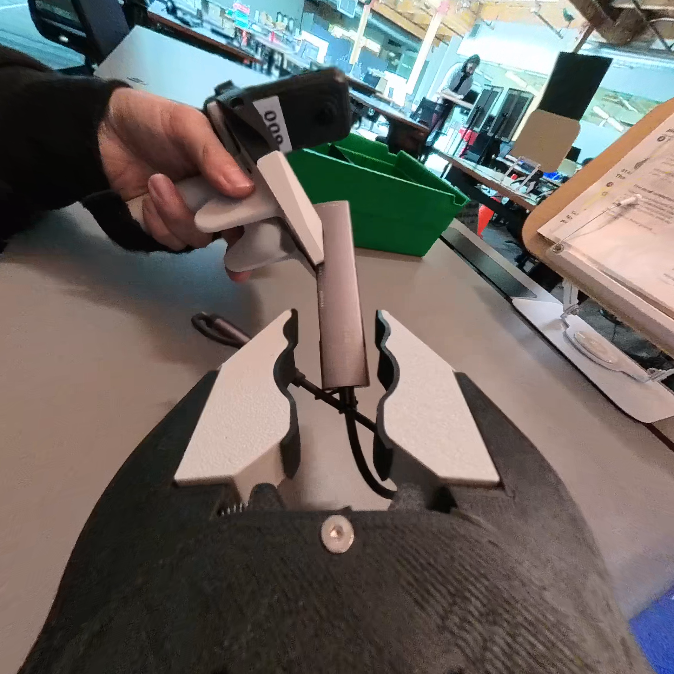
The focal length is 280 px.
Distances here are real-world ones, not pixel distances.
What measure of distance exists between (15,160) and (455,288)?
18.17 inches

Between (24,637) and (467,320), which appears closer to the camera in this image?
(24,637)

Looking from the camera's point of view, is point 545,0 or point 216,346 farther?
point 545,0

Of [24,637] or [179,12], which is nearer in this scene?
[24,637]

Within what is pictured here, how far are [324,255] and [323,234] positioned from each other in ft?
0.05

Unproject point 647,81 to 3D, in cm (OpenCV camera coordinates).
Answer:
(503.1, -413.8, 458.1)

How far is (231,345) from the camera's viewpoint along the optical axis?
0.627 feet

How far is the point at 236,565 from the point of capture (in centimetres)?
4.6

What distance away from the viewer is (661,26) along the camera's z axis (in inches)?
180.47

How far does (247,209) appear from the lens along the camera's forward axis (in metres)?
0.15

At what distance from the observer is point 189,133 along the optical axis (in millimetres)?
158

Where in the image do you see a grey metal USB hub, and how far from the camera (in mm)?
(341, 310), 131 mm

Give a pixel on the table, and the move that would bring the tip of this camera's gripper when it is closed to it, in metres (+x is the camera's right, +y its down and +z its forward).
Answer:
(91, 346), offset (-0.154, 0.020, 0.024)

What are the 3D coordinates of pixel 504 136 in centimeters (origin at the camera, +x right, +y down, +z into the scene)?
(136.8, -164.4, 231.3)

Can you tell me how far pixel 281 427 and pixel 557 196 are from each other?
0.48 m

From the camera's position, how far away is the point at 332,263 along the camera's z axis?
0.14m

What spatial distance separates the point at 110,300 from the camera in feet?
0.68

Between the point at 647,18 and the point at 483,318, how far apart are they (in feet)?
26.91

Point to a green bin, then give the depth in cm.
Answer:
[383,204], 36.3 cm

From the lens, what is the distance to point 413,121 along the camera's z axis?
2.94m

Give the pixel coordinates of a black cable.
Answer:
(355, 437)
